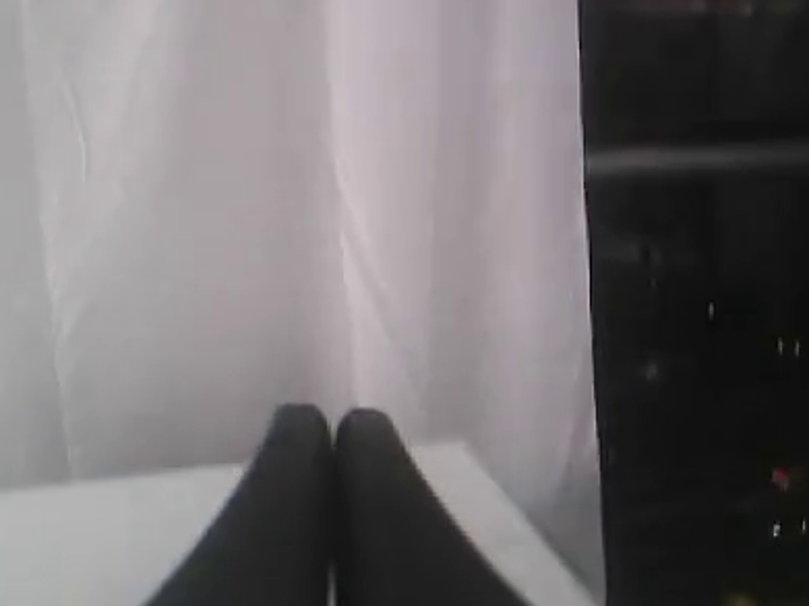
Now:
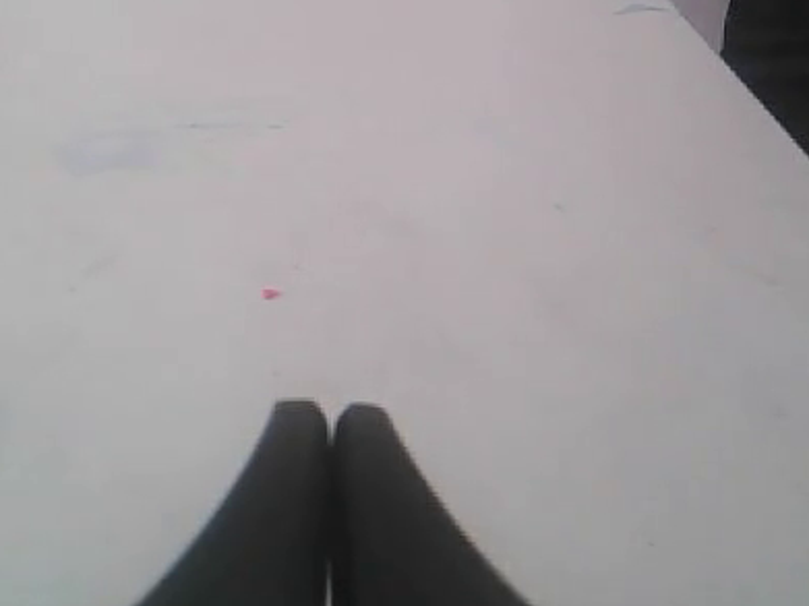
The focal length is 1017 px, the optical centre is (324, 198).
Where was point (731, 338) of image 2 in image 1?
out of view
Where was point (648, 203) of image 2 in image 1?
out of view
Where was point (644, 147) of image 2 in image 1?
out of view
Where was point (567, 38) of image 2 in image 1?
hidden
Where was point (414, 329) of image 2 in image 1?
out of view
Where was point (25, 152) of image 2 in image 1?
out of view
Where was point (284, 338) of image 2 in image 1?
out of view
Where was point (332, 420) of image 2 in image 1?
on the gripper
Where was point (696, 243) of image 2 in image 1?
out of view
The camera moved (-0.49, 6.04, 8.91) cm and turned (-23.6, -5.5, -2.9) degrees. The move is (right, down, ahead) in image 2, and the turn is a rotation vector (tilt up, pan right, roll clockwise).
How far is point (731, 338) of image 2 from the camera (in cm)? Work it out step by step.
Same point in image 1: out of view, so can't triangulate
Depth ≈ 37.5 cm
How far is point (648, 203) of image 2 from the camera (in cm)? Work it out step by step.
Same point in image 1: out of view, so can't triangulate
Depth ≈ 44.3 cm
